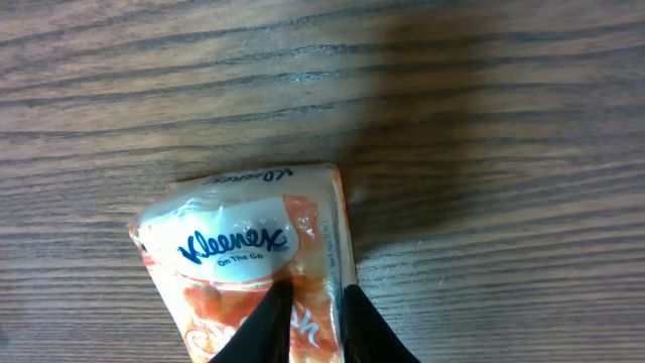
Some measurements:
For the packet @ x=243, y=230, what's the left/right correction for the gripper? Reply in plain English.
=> Something like 1.9 centimeters to the left.
